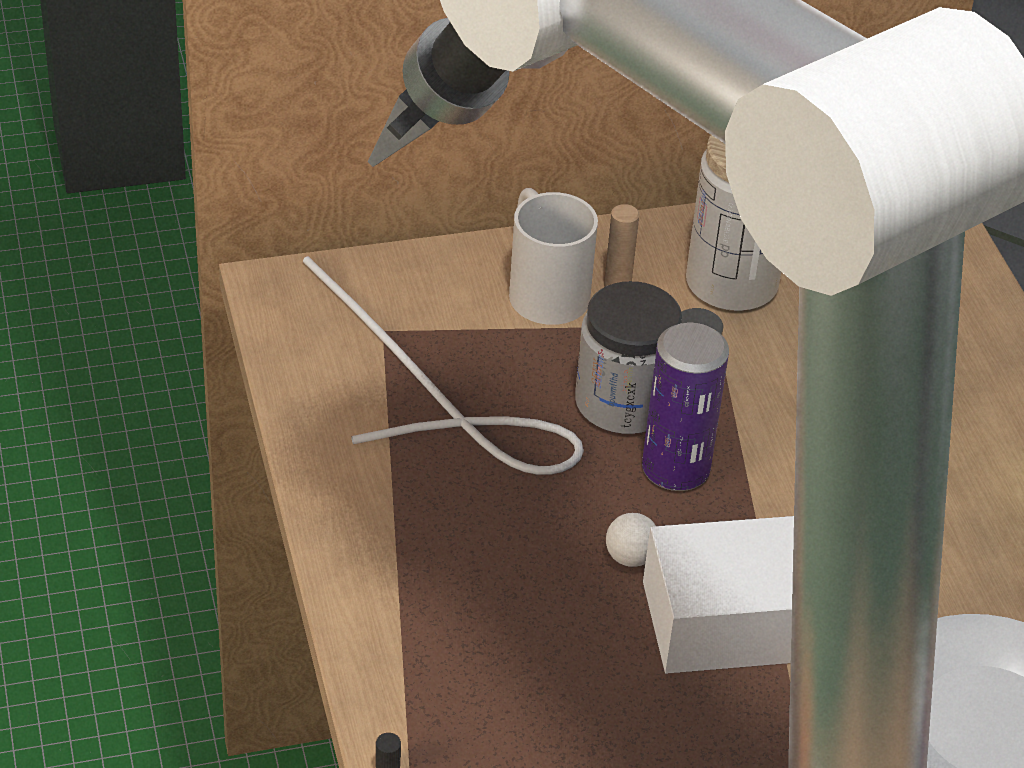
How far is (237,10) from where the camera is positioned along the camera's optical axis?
185.1 cm

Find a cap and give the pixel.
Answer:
(388, 751)

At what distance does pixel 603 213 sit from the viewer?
2.100 m

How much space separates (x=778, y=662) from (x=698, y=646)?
0.066 m

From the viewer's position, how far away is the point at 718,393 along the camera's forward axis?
5.711 ft

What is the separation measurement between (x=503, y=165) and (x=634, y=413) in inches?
12.36

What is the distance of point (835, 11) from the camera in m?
2.005

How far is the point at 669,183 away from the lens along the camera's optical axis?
2095 mm

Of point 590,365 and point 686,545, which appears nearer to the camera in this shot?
point 686,545

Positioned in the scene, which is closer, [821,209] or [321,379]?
[821,209]

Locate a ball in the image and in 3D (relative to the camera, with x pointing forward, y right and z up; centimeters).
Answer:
[629, 539], at (171.9, 8.6, -11.4)

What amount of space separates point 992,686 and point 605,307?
405 mm

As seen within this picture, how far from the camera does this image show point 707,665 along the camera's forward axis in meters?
1.675

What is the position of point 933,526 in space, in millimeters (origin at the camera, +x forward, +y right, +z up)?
(1203, 215, -73)

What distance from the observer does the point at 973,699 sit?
1.668m

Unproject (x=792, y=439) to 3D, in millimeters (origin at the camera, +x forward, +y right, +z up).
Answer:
(1852, 221, -44)

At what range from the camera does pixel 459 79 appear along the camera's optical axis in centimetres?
138.0

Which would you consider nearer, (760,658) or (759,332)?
(760,658)

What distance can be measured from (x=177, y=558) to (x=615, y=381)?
103.5 cm
